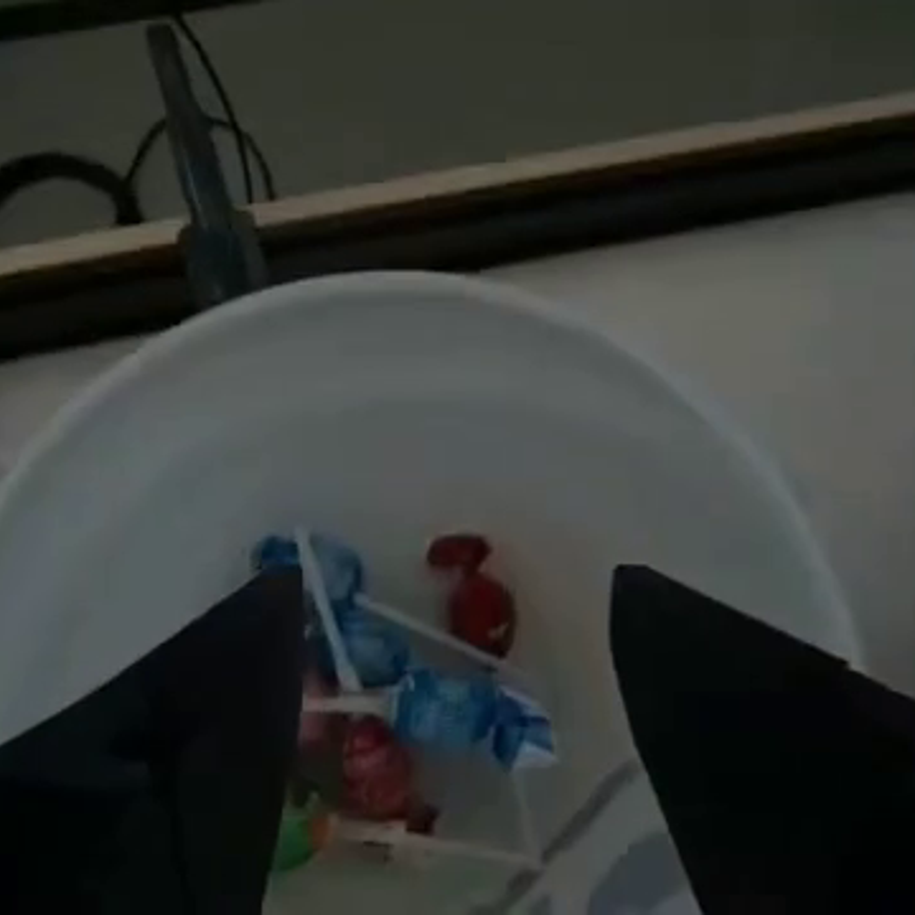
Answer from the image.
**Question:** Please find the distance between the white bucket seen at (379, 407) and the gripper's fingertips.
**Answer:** about 7.8 cm

